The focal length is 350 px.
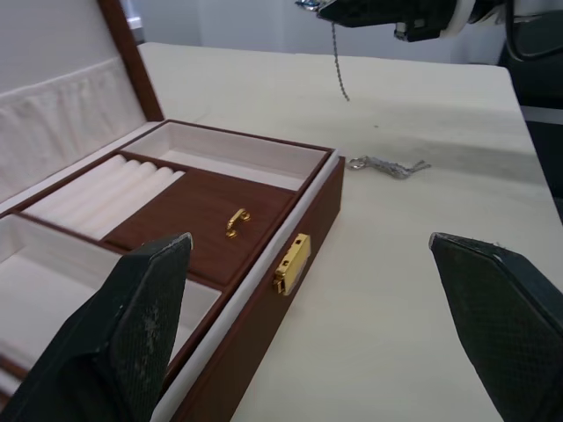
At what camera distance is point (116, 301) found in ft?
0.203

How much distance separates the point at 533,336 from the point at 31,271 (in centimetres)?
22.1

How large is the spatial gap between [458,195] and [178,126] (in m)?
0.252

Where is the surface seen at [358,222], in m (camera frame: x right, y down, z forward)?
(0.061, 0.011, 0.276)

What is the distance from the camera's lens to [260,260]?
163mm

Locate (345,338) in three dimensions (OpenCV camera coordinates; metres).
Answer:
(0.036, 0.073, 0.195)

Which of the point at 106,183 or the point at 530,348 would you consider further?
the point at 106,183

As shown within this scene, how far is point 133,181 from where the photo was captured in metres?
0.228

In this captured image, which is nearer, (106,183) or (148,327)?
(148,327)

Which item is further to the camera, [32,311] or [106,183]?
[106,183]

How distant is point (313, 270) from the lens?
0.237 meters

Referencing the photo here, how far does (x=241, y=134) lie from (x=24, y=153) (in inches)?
5.90

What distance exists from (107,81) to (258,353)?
245 millimetres

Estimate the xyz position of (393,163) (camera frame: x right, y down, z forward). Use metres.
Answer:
(0.110, -0.046, 0.342)

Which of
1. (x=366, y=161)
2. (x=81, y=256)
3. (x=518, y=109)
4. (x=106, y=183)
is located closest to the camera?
(x=81, y=256)

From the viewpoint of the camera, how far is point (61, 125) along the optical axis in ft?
0.817

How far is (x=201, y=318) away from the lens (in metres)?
0.149

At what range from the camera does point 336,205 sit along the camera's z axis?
0.889ft

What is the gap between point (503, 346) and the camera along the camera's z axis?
0.069 m

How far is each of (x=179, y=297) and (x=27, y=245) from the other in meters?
0.159

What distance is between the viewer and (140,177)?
0.232m

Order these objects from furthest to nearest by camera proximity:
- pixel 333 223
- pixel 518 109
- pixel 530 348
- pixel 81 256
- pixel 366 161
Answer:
1. pixel 518 109
2. pixel 366 161
3. pixel 333 223
4. pixel 81 256
5. pixel 530 348

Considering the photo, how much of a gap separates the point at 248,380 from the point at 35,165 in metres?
0.202
